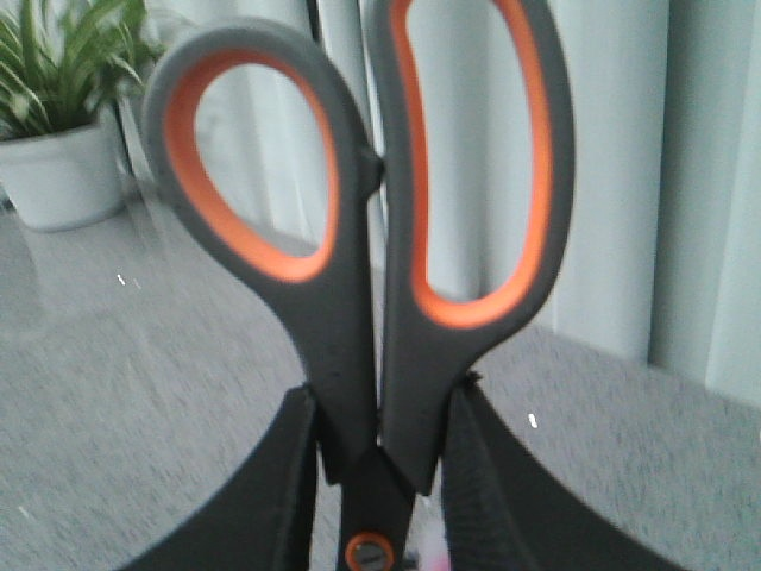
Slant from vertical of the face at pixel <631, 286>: 1 degree
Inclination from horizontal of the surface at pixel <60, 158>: 80 degrees
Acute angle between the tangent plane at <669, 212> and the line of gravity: 0 degrees
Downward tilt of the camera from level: 27 degrees
